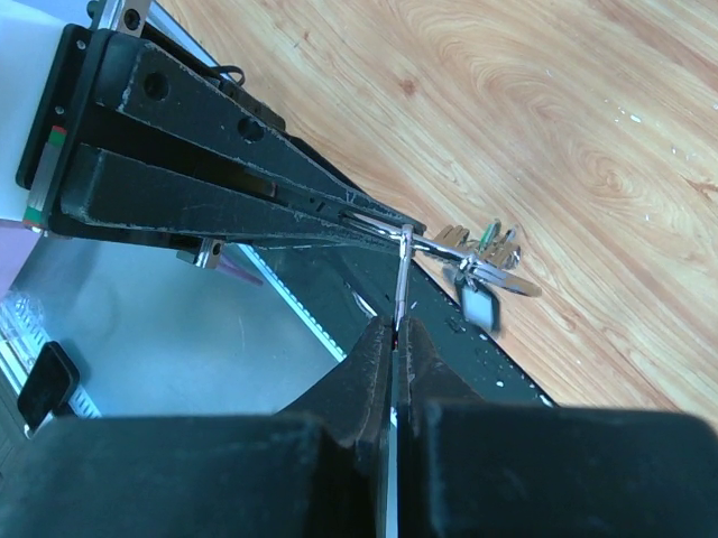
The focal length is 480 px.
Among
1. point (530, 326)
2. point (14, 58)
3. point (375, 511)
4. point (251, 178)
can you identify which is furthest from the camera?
point (530, 326)

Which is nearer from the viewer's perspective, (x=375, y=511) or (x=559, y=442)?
(x=559, y=442)

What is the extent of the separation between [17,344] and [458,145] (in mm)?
720

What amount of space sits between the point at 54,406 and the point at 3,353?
0.158 meters

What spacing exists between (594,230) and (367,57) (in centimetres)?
26.7

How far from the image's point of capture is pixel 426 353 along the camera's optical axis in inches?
4.12

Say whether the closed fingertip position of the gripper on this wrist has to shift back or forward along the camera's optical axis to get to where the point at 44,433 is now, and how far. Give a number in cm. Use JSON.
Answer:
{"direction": "back", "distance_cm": 11.4}

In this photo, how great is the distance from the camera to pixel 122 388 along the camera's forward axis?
0.653m

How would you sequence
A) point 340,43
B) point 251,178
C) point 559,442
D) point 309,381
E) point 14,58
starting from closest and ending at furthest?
1. point 559,442
2. point 14,58
3. point 251,178
4. point 340,43
5. point 309,381

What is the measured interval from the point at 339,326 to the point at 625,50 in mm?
351

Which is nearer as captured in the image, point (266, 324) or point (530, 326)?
point (530, 326)

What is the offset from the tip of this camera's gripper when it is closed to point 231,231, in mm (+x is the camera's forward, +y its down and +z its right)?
(19, -30, -48)

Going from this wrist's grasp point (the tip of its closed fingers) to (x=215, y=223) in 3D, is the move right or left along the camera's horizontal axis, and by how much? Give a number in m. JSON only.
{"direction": "left", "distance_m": 0.053}

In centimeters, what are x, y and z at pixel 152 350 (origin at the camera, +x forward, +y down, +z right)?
(62.4, 10.2, -25.9)

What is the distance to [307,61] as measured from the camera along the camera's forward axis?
497mm

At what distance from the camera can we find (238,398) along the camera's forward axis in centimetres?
56.2

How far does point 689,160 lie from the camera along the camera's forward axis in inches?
13.63

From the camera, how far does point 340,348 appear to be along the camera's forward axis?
1.625ft

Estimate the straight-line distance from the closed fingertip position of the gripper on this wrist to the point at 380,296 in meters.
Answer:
0.323

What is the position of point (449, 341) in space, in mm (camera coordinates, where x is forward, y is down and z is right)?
(443, 67, 85)

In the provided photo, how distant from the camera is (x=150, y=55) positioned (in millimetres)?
135

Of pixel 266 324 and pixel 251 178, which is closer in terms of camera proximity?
pixel 251 178

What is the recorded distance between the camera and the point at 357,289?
482 mm

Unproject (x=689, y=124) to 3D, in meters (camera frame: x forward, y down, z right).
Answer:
(0.345, -0.110, 0.251)

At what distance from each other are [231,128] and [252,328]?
411 millimetres

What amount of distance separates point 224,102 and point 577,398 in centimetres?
36.8

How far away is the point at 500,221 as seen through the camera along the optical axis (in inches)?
16.33
